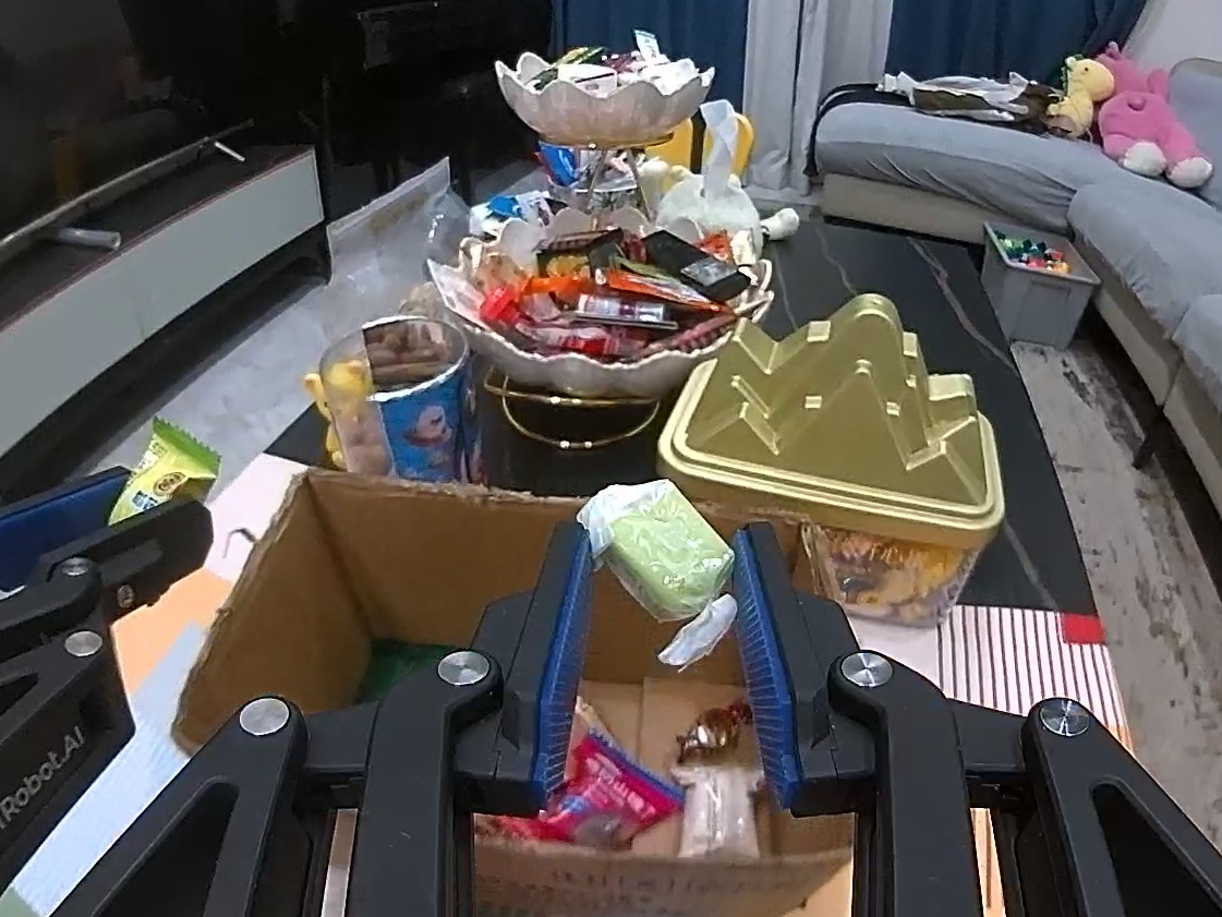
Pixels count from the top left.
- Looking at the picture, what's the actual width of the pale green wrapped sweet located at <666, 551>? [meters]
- 0.019 m
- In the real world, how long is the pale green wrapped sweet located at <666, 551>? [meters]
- 0.029 m
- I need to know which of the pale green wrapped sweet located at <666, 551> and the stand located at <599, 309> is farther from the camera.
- the stand
